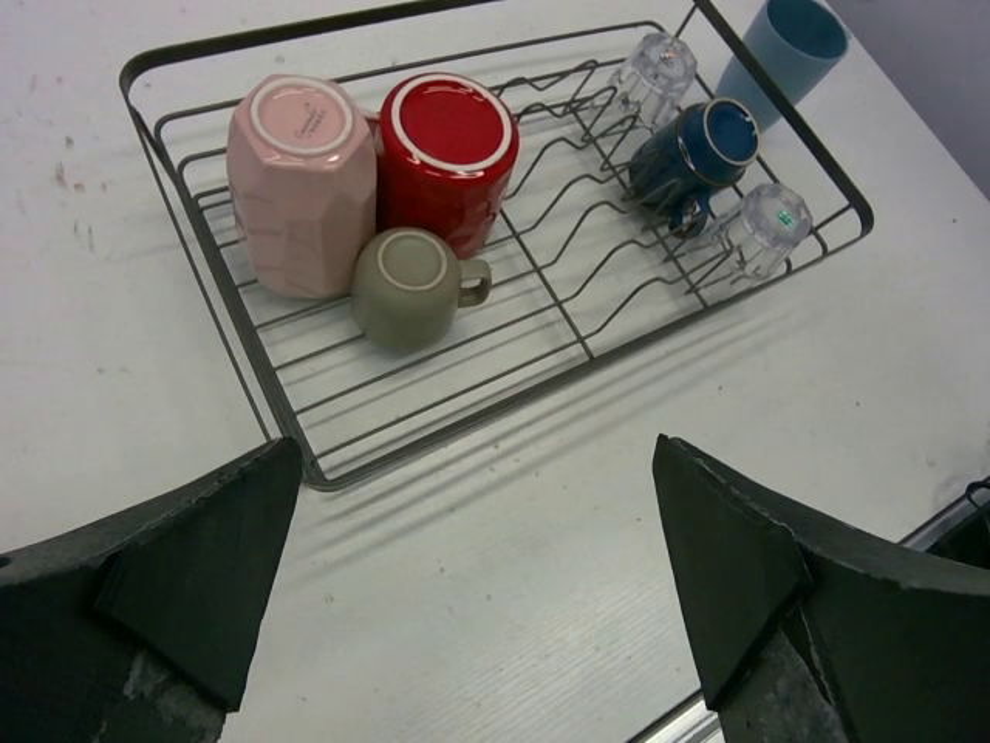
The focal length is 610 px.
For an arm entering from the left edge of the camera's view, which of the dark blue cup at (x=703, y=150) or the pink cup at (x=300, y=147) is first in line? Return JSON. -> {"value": "the pink cup"}
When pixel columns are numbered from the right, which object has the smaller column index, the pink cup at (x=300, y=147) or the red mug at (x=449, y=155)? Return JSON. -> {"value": "the red mug"}
